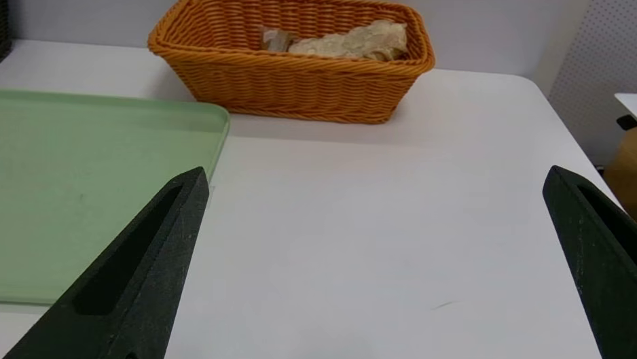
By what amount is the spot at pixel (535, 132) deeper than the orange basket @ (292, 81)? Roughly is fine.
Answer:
Just about 7 centimetres.
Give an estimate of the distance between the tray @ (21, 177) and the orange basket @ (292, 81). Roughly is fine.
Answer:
I get 27 centimetres.
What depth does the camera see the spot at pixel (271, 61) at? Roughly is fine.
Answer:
Approximately 43 centimetres.
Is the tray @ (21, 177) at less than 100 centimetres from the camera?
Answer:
yes
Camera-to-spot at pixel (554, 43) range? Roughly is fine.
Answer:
Its depth is about 62 centimetres.
